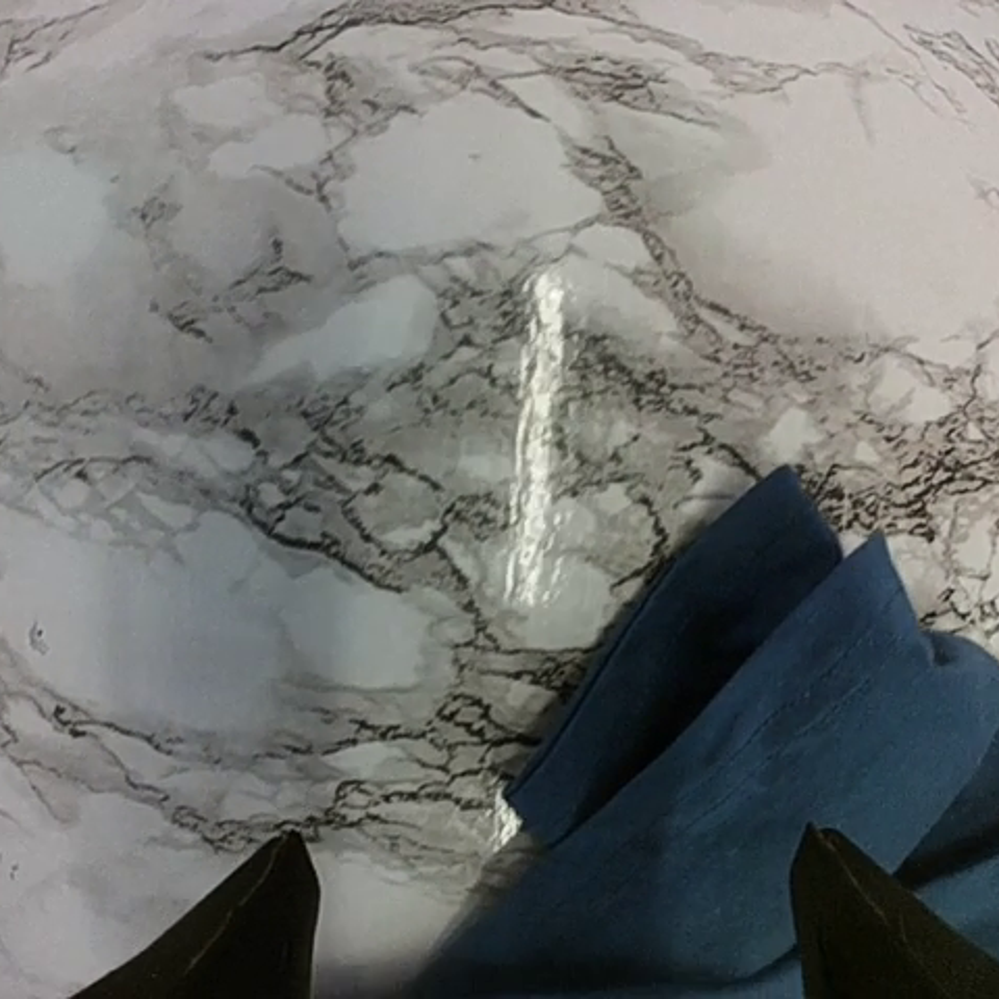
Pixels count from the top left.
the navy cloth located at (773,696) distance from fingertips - 58 millimetres
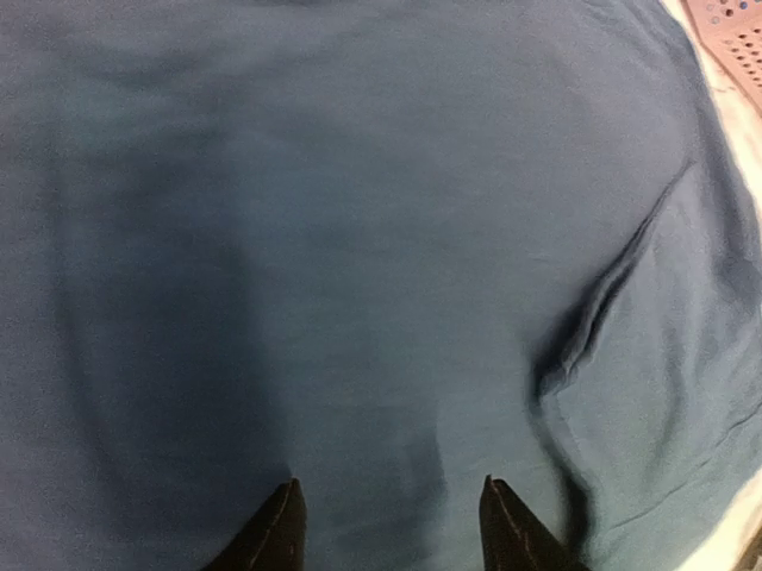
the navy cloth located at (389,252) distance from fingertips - 68 millimetres
